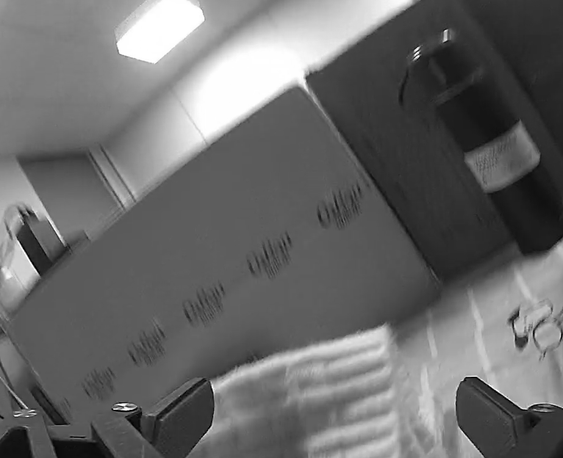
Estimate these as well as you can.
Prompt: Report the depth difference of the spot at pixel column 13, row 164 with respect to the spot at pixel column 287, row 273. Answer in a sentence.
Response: Along the depth axis, the spot at pixel column 13, row 164 lies beyond the spot at pixel column 287, row 273 by 9.3 ft.

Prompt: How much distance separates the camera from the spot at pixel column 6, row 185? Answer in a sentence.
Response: In camera coordinates, the spot at pixel column 6, row 185 has a depth of 10.3 ft.

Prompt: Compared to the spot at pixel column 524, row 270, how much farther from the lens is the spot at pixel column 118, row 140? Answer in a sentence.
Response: The front-to-back separation from the spot at pixel column 524, row 270 back to the spot at pixel column 118, row 140 is 13.2 ft.

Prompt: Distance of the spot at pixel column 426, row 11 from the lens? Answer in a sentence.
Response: The spot at pixel column 426, row 11 has a depth from the camera of 1.4 ft.

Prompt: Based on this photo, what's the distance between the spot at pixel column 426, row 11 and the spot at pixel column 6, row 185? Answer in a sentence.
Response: distance from the spot at pixel column 426, row 11 to the spot at pixel column 6, row 185 is roughly 11.7 ft

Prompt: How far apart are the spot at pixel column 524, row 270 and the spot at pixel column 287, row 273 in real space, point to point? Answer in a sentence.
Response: The vector from the spot at pixel column 524, row 270 to the spot at pixel column 287, row 273 has a length of 0.8 ft.

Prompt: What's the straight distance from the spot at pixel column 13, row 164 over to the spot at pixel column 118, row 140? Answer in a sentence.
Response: As the crow flies, the spot at pixel column 13, row 164 to the spot at pixel column 118, row 140 is 4.2 ft.

